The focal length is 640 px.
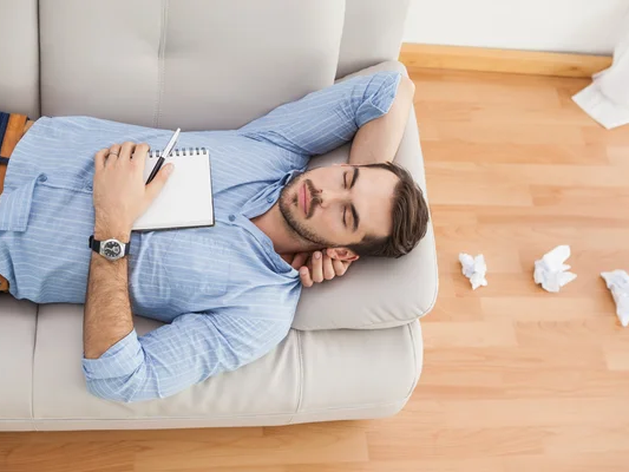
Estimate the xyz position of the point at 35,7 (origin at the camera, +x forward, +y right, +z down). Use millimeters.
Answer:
(1604, -708, -581)

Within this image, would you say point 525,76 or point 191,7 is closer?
point 191,7

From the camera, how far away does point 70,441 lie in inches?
71.0

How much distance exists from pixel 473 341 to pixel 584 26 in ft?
4.49

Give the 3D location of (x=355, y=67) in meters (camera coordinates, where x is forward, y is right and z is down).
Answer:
(1.94, 0.13, -0.51)

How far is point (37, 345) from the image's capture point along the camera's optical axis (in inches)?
58.7

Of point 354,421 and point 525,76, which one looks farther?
point 525,76

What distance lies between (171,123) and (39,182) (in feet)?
1.33

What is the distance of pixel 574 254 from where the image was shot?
2.35 m

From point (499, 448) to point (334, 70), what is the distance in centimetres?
125

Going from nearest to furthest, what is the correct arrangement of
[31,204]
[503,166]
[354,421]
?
1. [31,204]
2. [354,421]
3. [503,166]

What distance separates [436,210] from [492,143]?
1.36ft

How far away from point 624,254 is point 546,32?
3.05ft

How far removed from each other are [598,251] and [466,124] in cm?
69

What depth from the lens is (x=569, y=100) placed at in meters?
2.69

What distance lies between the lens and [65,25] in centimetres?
160

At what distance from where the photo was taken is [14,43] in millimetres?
1600

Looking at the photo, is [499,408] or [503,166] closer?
[499,408]

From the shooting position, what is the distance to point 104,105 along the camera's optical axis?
1705mm

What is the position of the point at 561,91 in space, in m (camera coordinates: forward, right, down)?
(2.71, 1.04, -0.61)

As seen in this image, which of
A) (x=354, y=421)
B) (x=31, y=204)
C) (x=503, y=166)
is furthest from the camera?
(x=503, y=166)

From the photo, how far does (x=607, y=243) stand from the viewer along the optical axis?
7.87 feet

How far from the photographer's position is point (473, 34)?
2.56m
